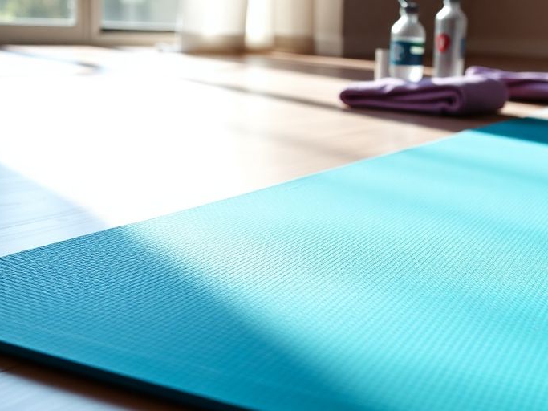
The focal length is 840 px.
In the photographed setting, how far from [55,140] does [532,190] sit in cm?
81

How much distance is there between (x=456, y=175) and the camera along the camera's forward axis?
130 cm

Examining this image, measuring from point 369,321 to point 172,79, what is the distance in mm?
2189

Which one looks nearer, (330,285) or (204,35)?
(330,285)

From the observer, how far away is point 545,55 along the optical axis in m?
5.40

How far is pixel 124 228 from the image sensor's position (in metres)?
0.93

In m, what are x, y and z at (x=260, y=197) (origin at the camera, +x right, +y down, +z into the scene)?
(-0.02, -0.01, 1.10)

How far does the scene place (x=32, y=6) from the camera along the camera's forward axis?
164 inches

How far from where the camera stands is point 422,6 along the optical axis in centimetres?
533

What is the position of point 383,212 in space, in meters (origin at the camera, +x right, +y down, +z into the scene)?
(0.14, 0.01, 1.04)

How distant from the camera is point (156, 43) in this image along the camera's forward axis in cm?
462

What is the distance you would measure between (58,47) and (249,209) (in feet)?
10.4

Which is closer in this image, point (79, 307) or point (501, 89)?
point (79, 307)

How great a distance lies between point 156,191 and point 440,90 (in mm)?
1135

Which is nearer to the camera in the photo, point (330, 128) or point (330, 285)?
point (330, 285)

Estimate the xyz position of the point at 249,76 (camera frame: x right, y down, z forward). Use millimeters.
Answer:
(-89, -461, 3028)

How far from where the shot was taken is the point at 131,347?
0.61 meters

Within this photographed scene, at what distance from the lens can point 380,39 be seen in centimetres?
512

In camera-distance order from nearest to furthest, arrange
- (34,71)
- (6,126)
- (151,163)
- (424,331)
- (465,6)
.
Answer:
(424,331) < (151,163) < (6,126) < (34,71) < (465,6)

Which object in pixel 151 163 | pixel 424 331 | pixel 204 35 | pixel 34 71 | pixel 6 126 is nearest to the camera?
pixel 424 331

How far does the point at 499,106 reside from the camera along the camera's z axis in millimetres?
2170

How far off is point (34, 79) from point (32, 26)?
1.78m

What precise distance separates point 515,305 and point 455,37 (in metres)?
1.87
